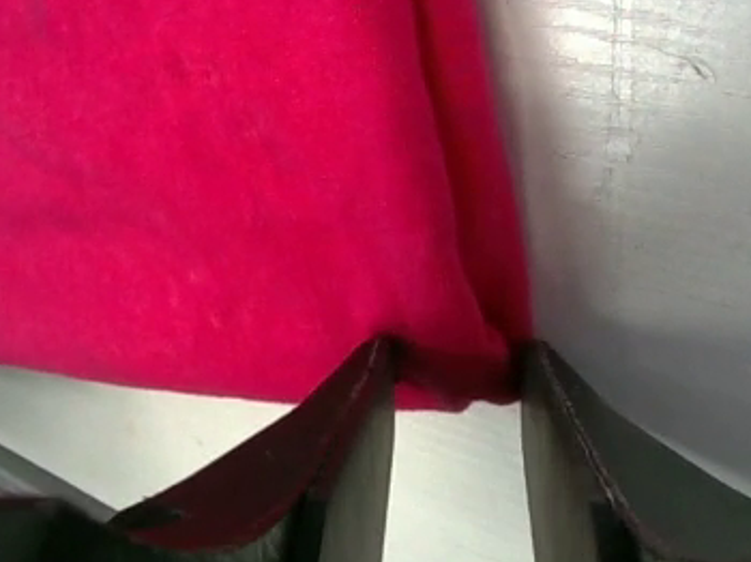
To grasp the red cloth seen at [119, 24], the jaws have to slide left.
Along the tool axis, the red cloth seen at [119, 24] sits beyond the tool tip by 4.8 centimeters.
